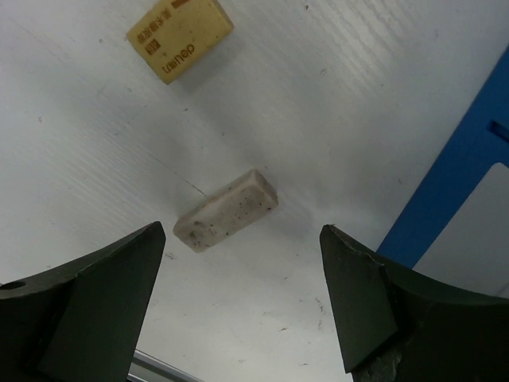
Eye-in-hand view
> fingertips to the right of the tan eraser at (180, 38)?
Yes
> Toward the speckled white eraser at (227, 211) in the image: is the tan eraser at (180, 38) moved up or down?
Down
